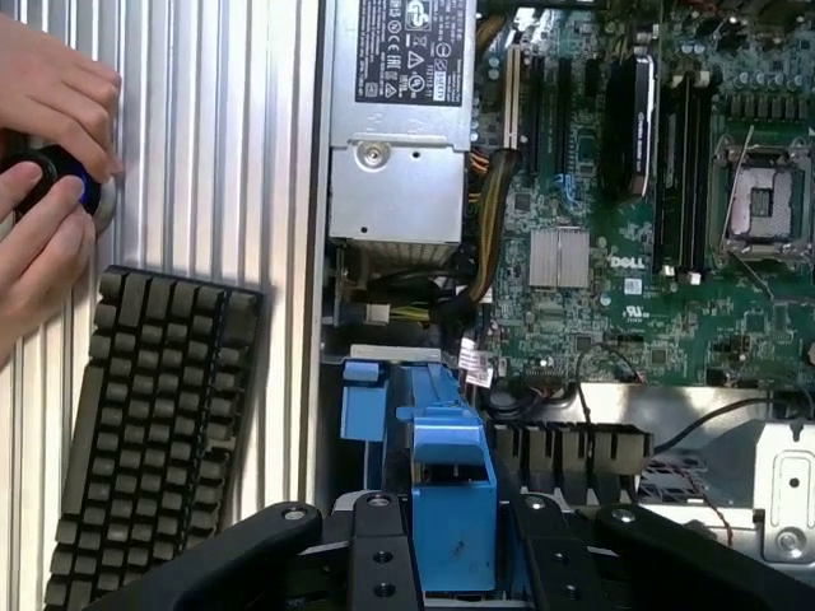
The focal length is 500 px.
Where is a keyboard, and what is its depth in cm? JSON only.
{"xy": [145, 432], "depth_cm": 37.7}
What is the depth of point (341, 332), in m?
0.284
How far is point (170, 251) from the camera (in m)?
0.410
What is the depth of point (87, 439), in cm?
37.7
